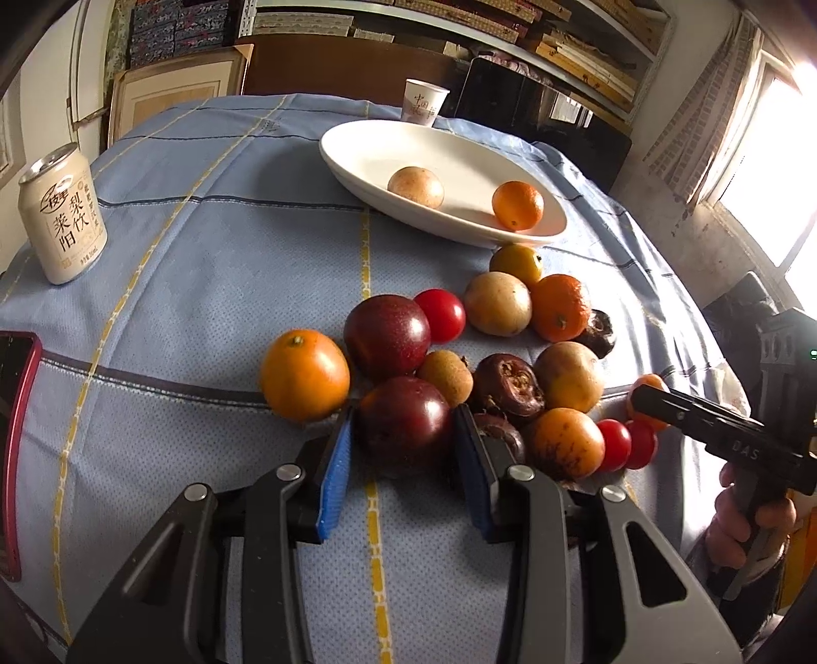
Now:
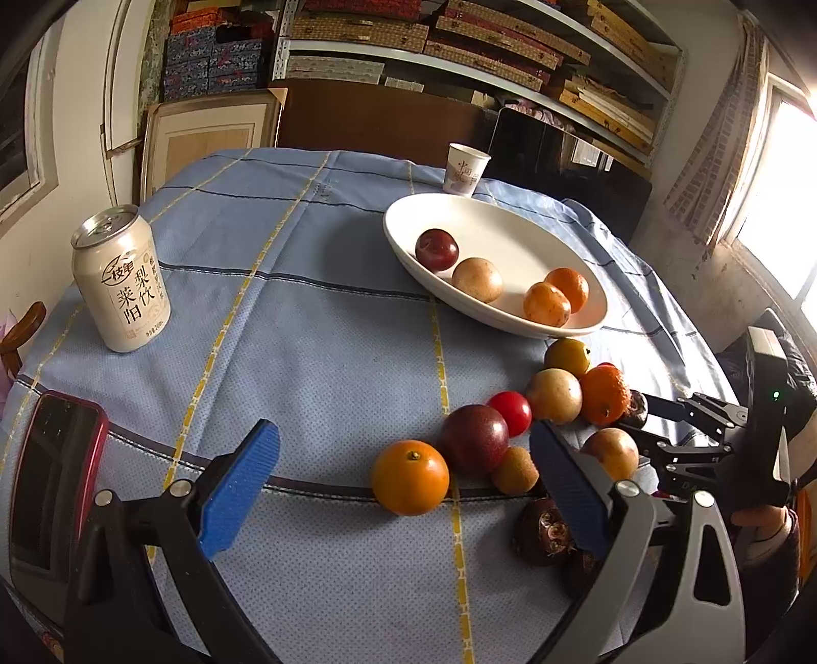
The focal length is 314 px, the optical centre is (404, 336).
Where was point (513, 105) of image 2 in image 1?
[487, 56]
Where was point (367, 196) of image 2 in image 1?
[315, 129]
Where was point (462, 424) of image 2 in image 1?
[369, 317]
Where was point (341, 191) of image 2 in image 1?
[290, 125]
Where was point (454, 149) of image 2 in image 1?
[410, 84]
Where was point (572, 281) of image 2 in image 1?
[523, 192]
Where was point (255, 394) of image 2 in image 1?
[168, 303]
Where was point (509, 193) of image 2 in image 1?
[472, 131]
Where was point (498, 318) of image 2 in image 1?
[432, 220]
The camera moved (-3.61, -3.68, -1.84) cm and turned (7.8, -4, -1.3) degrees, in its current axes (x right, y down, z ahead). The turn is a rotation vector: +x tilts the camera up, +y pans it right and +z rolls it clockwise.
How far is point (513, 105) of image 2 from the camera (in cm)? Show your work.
Same point in image 1: (487, 56)
Lens distortion: too large to triangulate
Estimated depth: about 106.5 cm
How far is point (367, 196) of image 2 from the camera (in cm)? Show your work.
Same point in image 1: (315, 129)
Lens distortion: too large to triangulate
Estimated depth: about 40.7 cm
